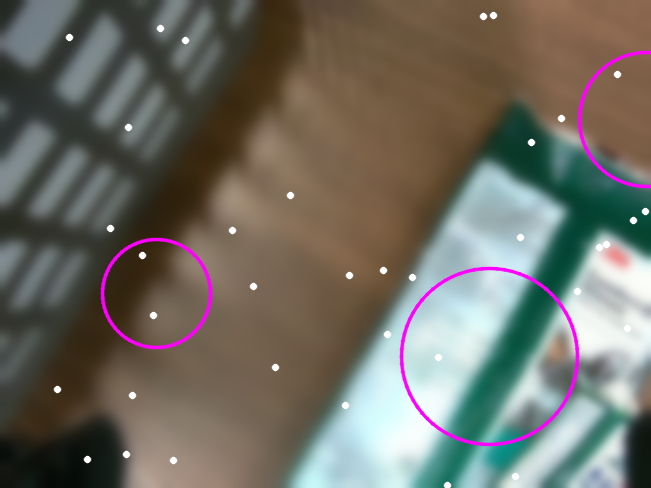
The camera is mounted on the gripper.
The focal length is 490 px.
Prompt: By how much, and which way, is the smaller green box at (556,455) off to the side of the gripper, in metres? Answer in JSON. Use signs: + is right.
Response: {"right_m": 0.080}

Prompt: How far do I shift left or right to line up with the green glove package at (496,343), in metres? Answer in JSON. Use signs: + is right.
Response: {"right_m": 0.058}

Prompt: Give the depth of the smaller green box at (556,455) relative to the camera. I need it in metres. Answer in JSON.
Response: {"estimate_m": 0.216}

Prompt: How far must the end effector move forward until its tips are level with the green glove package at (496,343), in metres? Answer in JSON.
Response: {"estimate_m": 0.125}

